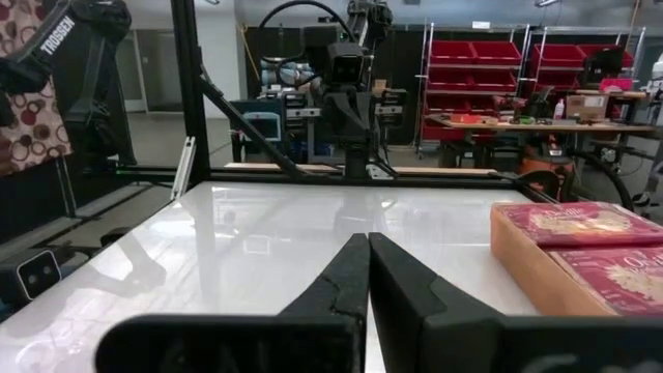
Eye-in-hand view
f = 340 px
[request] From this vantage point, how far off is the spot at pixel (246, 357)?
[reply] 0.04 m.
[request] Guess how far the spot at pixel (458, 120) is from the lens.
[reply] 3.16 m.
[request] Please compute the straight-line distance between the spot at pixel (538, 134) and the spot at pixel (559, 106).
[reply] 0.48 m.
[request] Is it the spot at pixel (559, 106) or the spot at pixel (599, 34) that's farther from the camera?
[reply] The spot at pixel (599, 34).
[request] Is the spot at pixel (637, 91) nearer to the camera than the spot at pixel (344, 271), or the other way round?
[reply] The spot at pixel (344, 271).
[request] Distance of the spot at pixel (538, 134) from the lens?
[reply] 3.06 m.
